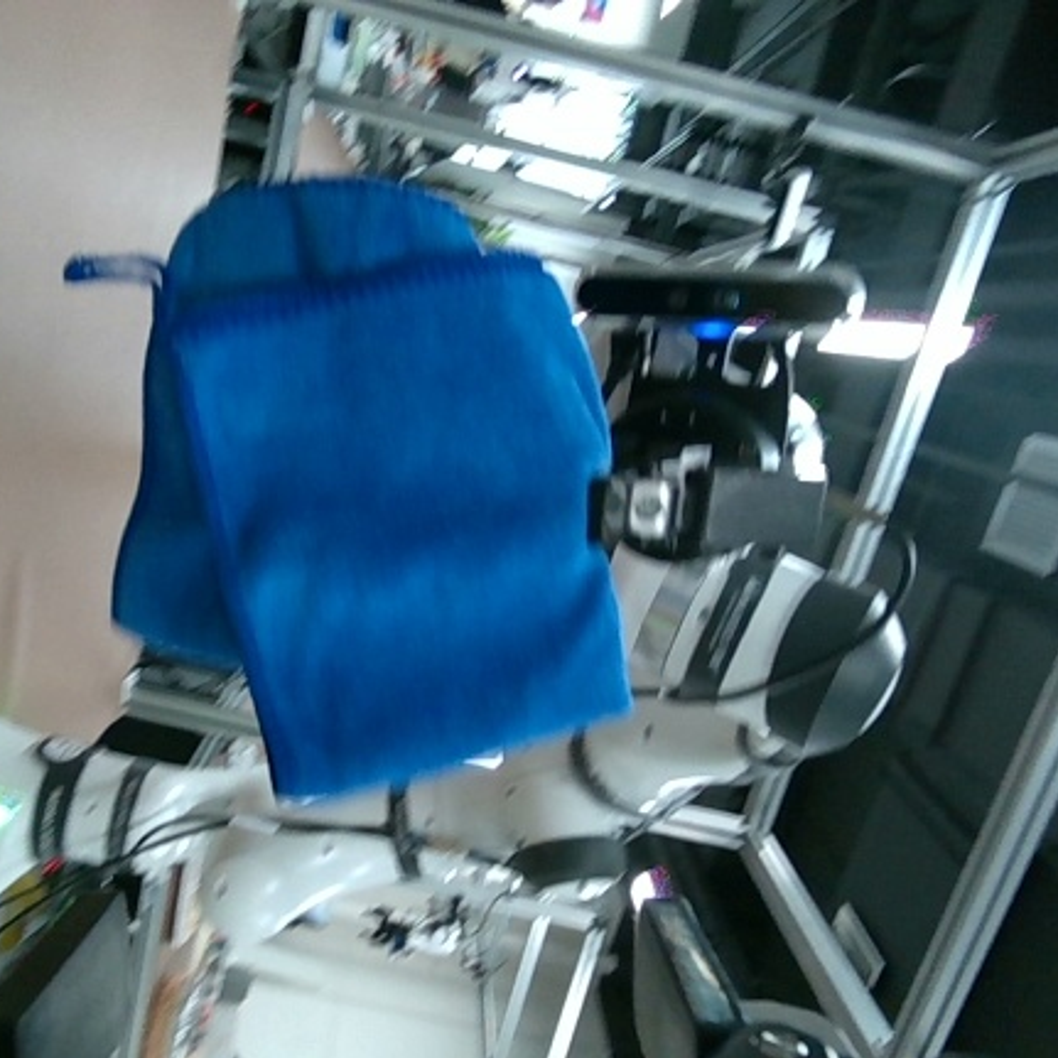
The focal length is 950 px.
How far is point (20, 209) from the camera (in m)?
0.864
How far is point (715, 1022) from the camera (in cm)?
11.6
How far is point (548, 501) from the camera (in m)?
0.263
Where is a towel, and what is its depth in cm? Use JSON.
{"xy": [374, 492], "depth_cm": 25.4}
